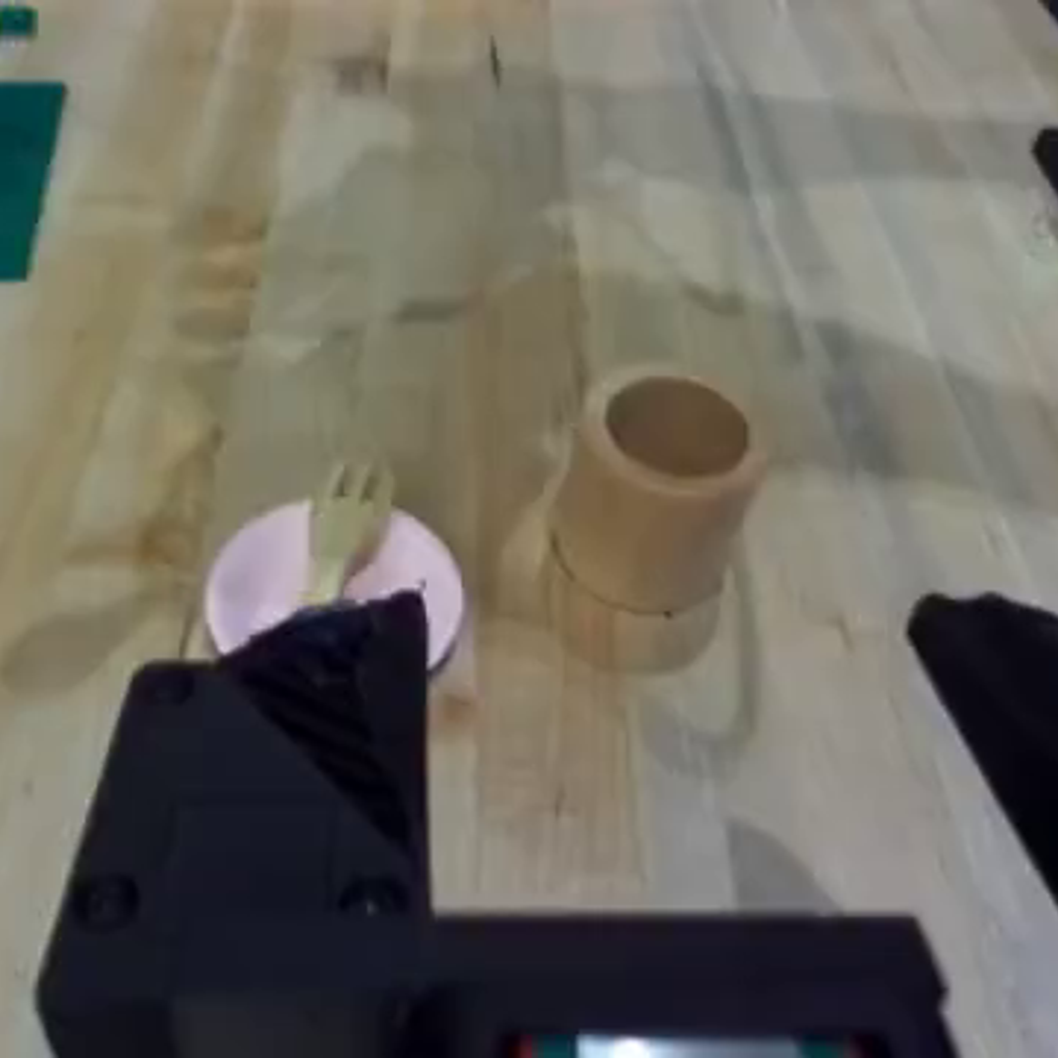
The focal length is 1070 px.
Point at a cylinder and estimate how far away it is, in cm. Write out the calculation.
Pixel: (668, 439)
Edges: (613, 602), (695, 379)
Apparent size = √((695 - 613)² + (602 - 379)²) = 238 px
Actual size ≈ 7.6 cm
Distance from the camera = focal length · actual size / apparent size = 1070 · 7.6 / 238 = 34.2 cm
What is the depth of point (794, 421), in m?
0.412
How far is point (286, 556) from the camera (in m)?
0.347
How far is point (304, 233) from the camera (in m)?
0.475
